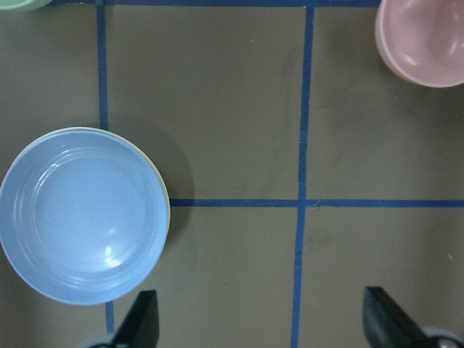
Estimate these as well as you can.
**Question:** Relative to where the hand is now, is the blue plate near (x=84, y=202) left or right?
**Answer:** left

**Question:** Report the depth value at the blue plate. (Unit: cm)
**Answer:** ~41.7 cm

